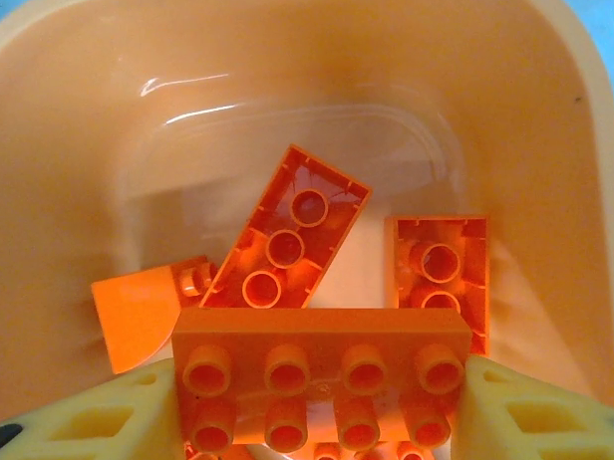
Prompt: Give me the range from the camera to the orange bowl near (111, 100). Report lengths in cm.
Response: about 12.6 cm

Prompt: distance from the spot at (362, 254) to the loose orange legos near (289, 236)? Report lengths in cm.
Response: about 3.6 cm

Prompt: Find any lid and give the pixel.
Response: not in this picture

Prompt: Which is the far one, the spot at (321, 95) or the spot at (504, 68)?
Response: the spot at (321, 95)

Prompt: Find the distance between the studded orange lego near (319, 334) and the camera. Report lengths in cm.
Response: about 7.9 cm

